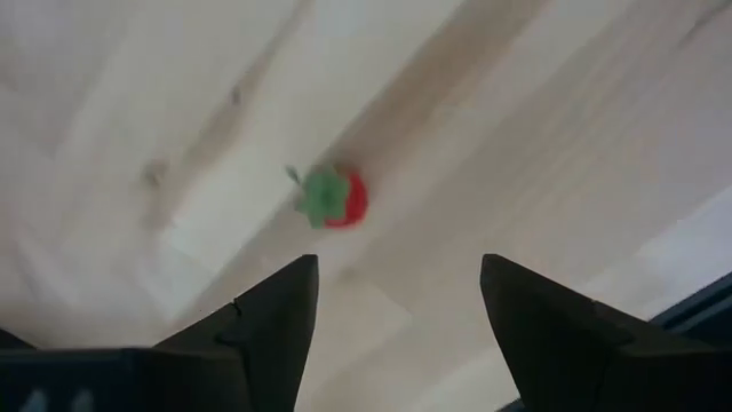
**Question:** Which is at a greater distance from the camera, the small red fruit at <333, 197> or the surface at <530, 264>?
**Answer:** surface at <530, 264>

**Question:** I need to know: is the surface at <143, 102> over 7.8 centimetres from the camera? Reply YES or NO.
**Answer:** YES

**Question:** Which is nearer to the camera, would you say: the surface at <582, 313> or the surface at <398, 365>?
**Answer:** surface at <582, 313>

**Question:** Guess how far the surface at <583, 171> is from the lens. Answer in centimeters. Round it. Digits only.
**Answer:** 17

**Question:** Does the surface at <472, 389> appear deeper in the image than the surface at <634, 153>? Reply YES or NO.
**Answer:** YES

